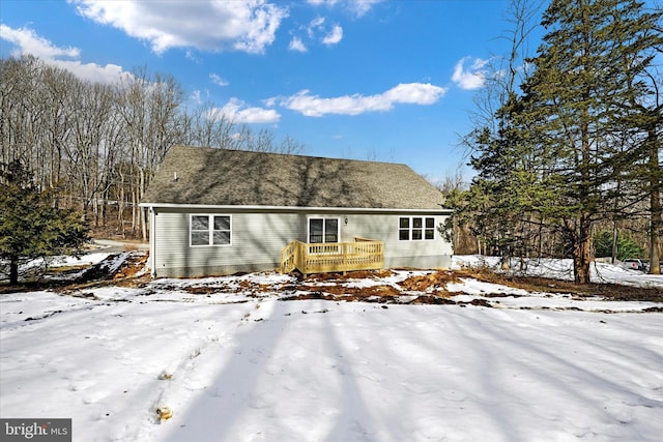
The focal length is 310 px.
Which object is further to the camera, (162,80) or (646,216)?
(162,80)

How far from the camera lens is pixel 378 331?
4.76 metres

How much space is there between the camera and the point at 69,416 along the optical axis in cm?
262

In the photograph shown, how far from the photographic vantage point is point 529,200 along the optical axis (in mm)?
10570

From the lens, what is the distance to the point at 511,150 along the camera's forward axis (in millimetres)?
12328

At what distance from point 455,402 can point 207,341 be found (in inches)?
130

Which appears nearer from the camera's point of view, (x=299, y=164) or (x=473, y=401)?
(x=473, y=401)

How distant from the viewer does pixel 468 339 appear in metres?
4.43

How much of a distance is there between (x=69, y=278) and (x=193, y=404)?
11.8 metres

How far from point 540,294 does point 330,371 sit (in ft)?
24.7

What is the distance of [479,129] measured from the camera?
16016 mm

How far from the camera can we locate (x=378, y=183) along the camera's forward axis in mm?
15914

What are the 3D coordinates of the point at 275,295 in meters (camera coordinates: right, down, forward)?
(-1.48, 1.95, 8.07)

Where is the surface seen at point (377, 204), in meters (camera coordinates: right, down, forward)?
(2.09, -0.75, 14.01)

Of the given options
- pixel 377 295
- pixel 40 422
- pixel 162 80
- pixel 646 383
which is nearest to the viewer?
pixel 40 422

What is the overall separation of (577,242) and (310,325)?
450 inches

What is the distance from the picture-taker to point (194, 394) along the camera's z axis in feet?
9.68

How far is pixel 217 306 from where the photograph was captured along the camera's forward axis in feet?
21.4

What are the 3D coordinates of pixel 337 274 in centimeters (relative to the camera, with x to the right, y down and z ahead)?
(21, 202, 1155)

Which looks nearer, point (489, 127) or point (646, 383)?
point (646, 383)

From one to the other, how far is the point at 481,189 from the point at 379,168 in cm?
609

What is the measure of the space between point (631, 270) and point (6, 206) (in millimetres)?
32489

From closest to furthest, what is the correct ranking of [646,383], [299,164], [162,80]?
[646,383]
[299,164]
[162,80]
